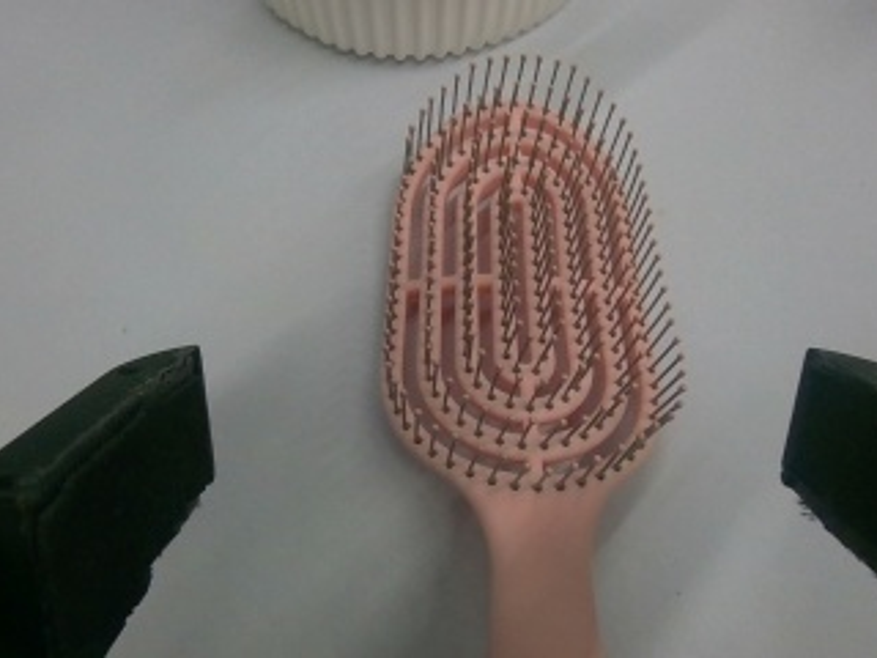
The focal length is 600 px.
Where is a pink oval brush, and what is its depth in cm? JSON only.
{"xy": [530, 322], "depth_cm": 15.6}
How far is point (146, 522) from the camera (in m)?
0.07
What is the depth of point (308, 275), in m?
0.17
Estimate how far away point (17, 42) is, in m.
0.22
